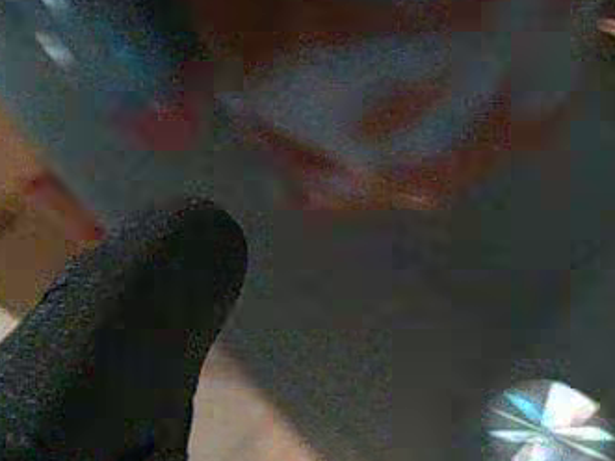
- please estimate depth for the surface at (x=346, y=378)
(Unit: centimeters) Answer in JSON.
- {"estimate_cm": 23.8}
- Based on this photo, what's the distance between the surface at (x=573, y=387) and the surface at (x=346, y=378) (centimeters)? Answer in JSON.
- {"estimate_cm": 6.8}
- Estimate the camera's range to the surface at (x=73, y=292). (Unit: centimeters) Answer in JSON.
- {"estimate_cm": 7.6}
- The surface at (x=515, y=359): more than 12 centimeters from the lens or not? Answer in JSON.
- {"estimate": true}
